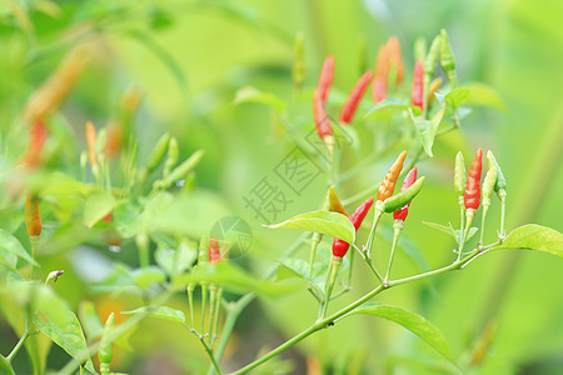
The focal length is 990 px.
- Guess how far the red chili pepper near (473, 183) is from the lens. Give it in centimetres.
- 47.6 cm.
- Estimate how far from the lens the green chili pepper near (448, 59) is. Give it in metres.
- 0.564 m.
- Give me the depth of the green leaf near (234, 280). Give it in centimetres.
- 40.7 cm.
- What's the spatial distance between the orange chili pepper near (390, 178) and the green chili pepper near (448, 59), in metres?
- 0.123 m.
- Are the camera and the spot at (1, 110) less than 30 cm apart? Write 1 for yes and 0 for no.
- 0
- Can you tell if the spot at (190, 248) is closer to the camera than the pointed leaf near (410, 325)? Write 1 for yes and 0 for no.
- 0
